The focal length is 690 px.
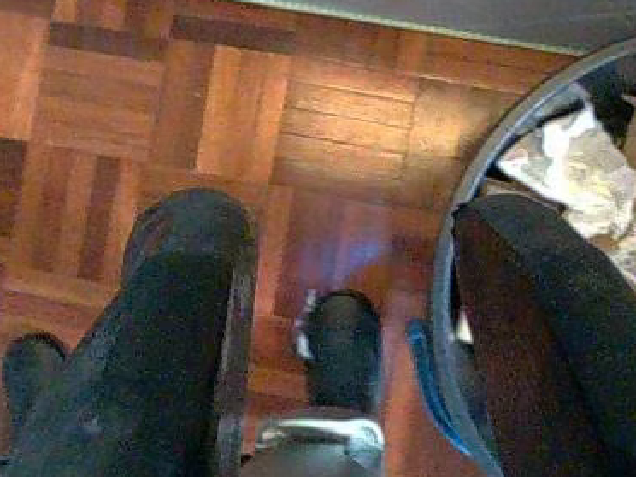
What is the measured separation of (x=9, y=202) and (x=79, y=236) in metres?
0.077

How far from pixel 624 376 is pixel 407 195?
0.565 m

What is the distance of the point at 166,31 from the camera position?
63.6cm

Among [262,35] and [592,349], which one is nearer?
[592,349]

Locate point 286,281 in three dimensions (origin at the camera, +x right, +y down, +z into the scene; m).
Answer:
(-0.028, 0.038, 0.646)

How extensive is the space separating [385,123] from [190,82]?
185mm

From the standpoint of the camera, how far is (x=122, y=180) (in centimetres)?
65.7

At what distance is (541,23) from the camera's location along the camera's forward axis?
0.508m

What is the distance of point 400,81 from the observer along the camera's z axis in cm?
61.0

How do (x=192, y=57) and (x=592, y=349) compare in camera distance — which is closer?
(x=592, y=349)

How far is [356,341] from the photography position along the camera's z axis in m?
0.601

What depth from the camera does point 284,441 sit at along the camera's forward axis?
13.53 inches

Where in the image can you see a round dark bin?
(440, 282)

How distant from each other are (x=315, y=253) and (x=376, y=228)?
0.061m

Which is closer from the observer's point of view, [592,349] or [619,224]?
[592,349]

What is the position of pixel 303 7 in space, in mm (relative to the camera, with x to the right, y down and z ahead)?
(-13, -205, 602)

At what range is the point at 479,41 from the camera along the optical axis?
0.593m

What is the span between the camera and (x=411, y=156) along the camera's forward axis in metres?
0.618
